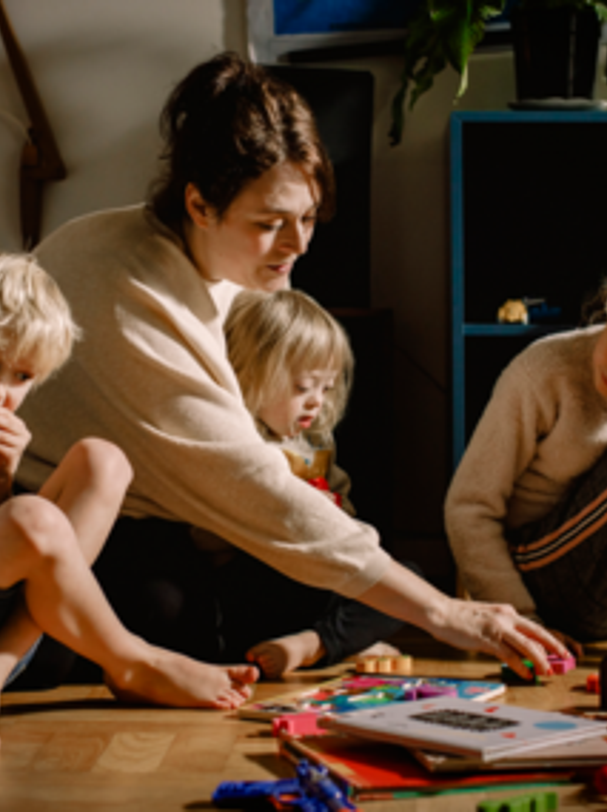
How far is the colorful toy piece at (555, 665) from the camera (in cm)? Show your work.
Edges: (501, 678), (575, 663)
Actual size ≈ 9.6 cm
Apparent size = √((575 - 501)² + (678 - 663)²) = 76 px
Focal length ≈ 1080 px
Depth = focal length · actual size / apparent size = 1080 · 9.6 / 76 = 136.4 cm
